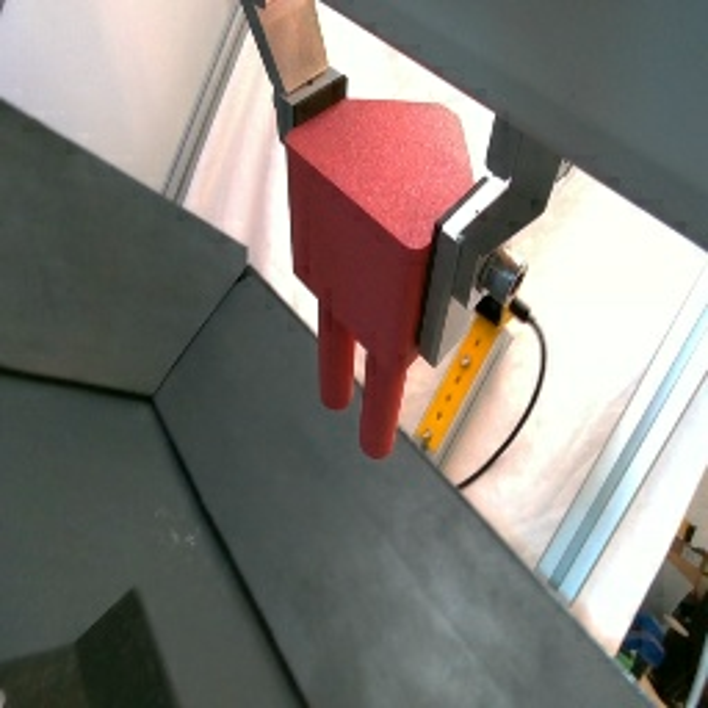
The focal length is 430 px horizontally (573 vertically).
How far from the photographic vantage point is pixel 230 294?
0.635m

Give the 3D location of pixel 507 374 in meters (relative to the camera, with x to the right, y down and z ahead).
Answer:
(0.197, 0.017, 0.526)

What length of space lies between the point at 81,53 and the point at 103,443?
2.329ft

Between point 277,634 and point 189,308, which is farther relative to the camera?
point 189,308

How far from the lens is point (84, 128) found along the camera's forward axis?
88.1 cm

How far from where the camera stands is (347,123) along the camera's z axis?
135 millimetres

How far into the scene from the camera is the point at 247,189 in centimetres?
86.0

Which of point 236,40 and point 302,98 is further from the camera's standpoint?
point 236,40

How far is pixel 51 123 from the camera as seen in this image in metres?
0.846

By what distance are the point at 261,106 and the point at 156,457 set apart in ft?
2.071

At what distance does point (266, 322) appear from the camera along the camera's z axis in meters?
0.594

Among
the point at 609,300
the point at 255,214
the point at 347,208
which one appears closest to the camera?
the point at 347,208

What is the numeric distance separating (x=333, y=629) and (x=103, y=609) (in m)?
0.176

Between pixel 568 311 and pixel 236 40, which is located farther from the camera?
pixel 236 40

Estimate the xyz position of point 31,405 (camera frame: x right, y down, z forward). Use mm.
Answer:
(-298, 35, 408)

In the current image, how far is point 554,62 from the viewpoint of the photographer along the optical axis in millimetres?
63

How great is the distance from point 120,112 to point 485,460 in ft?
2.926

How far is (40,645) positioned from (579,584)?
1.427ft

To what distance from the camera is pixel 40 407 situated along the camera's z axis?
0.412 meters

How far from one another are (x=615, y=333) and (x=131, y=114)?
951 mm

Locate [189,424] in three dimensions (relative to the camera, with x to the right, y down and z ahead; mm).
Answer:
(-181, 59, 501)

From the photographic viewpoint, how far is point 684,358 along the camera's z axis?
39.3cm

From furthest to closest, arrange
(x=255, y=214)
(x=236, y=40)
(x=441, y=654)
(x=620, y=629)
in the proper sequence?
(x=236, y=40) > (x=255, y=214) > (x=620, y=629) > (x=441, y=654)
